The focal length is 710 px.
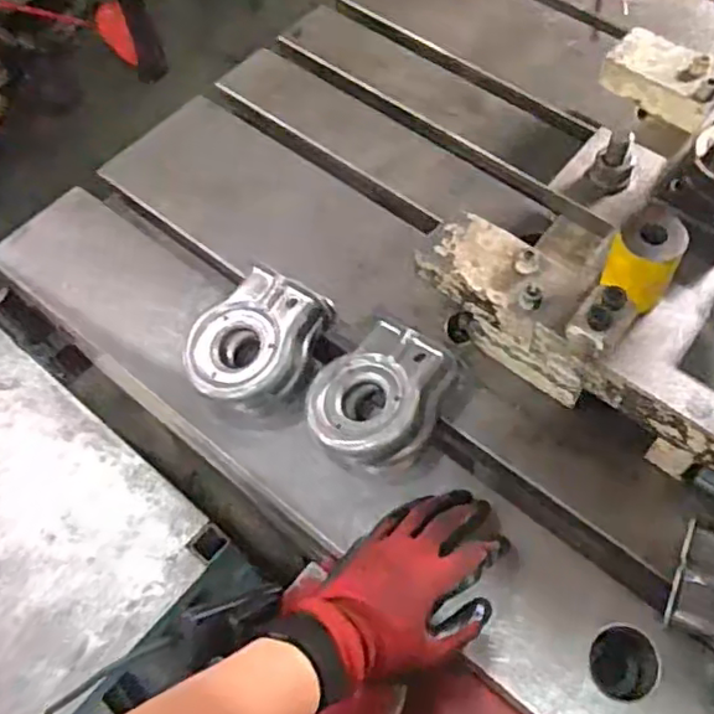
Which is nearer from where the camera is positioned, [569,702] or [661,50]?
[569,702]

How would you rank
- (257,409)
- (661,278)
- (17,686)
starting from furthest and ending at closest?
(17,686) > (257,409) > (661,278)

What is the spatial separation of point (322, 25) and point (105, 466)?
2.183 ft

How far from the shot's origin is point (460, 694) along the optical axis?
565mm

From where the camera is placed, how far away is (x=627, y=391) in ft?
1.71

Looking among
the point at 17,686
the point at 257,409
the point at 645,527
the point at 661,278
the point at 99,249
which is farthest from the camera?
the point at 17,686

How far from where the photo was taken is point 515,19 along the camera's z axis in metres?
0.87

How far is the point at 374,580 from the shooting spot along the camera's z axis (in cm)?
50.3

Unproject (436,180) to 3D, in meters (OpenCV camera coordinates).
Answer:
(0.088, -0.194, 0.760)

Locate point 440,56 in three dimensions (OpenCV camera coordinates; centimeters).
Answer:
(10.3, -36.7, 84.2)

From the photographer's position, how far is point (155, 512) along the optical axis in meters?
1.00

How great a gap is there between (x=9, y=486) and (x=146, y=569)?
256 millimetres

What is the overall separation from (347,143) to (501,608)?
51.0 centimetres

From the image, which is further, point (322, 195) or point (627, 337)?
point (322, 195)

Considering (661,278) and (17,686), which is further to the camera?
(17,686)

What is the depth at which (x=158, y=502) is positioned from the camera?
1002 millimetres

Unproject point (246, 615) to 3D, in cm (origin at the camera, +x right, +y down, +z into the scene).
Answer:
(-7.0, 16.6, 47.4)

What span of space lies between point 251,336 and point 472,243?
22.3 centimetres

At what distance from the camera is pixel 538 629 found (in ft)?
1.79

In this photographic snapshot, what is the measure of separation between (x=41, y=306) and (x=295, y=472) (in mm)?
348

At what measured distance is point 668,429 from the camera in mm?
520

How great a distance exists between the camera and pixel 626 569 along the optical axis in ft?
1.82

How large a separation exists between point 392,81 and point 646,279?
0.47 meters
